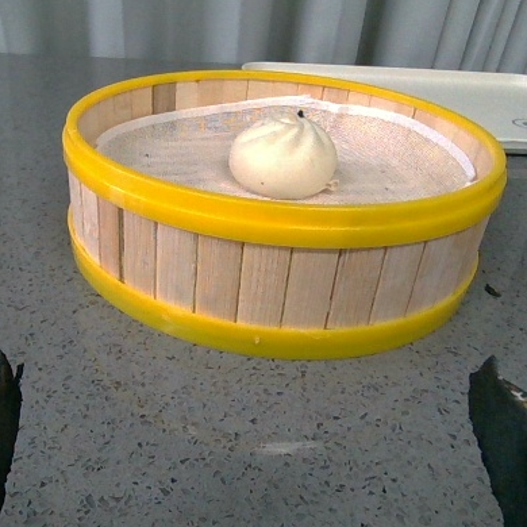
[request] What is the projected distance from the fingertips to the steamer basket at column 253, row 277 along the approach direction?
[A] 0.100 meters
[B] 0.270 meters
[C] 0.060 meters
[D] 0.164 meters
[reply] [A] 0.100 meters
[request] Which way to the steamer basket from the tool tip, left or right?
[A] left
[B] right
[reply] [B] right
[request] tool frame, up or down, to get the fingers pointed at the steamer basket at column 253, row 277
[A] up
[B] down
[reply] [B] down
